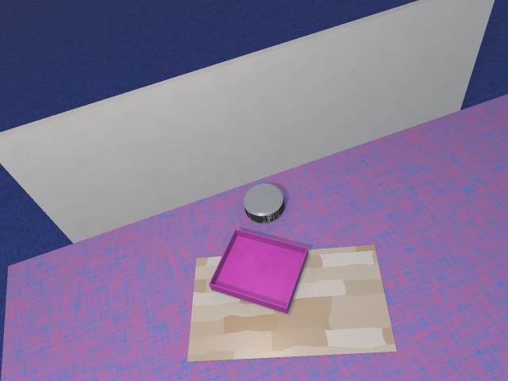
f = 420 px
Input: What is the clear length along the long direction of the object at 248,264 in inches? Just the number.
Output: 6
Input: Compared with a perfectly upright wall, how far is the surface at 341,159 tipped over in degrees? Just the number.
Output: 90
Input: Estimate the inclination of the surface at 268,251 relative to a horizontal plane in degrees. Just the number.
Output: 0
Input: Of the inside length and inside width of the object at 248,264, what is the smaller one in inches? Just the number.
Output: 5
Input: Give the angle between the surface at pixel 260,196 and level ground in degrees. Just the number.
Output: 0
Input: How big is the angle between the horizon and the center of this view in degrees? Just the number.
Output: 51
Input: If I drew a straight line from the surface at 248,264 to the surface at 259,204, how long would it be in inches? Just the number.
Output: 5
